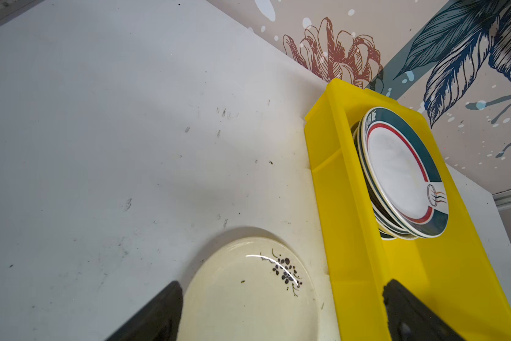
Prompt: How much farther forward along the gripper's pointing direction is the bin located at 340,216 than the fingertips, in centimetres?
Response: approximately 15.3 cm

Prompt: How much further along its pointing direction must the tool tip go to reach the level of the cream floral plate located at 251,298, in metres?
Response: approximately 0.082 m

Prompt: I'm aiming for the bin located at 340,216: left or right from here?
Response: right

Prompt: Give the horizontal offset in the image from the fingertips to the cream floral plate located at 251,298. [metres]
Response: 0.032 m left

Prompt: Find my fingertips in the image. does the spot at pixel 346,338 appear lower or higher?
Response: lower

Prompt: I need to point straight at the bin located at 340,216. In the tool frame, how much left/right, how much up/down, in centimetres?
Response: 7.7 cm right, 7.9 cm down

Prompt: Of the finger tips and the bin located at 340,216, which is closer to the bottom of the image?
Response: the finger tips

